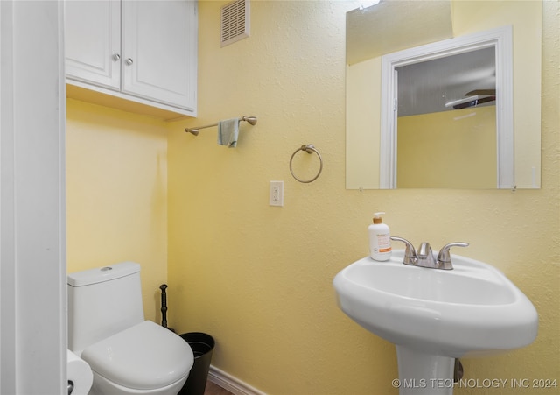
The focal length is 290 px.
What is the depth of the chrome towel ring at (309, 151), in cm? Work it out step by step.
Endpoints: (306, 144), (306, 184)
Physical size ≈ 17.8 cm
Size in pixels = 184 - 144 = 40 px
Depth = focal length * physical size / size in pixels = 290 * 17.8 / 40 = 129.1 cm
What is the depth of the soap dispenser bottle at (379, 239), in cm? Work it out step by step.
Endpoints: (378, 212), (381, 261)
Physical size ≈ 17.9 cm
Size in pixels = sqrt((381 - 378)^2 + (261 - 212)^2) = 49 px
Depth = focal length * physical size / size in pixels = 290 * 17.9 / 49 = 105.9 cm
